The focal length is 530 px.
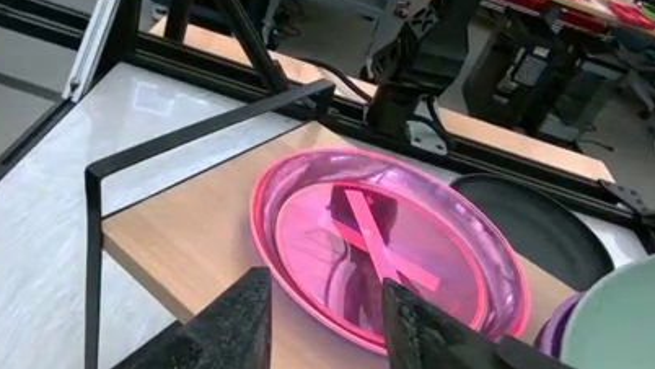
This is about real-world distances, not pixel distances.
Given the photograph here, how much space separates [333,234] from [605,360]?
13.8 centimetres

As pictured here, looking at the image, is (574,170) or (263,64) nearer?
(263,64)

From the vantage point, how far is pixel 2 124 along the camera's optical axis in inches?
67.57

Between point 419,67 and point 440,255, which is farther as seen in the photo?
point 419,67

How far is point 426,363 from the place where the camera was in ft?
0.267

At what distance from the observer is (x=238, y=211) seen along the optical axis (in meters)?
0.284

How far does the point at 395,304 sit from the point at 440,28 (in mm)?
544

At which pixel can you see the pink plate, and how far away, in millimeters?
(386, 252), 292 millimeters

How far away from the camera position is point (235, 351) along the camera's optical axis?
6.9cm

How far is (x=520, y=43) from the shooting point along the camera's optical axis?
270.5cm

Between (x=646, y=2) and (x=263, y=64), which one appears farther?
(x=646, y=2)

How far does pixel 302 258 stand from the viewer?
26.6 cm

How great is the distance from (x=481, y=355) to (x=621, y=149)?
3461mm

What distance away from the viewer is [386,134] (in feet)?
2.233

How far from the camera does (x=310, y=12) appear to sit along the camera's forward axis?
3290mm

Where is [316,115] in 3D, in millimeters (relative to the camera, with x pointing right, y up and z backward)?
(-9, 50, -390)

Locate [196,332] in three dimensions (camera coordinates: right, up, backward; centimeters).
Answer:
(-1.9, -2.1, -7.4)

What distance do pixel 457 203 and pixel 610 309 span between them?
0.101 meters
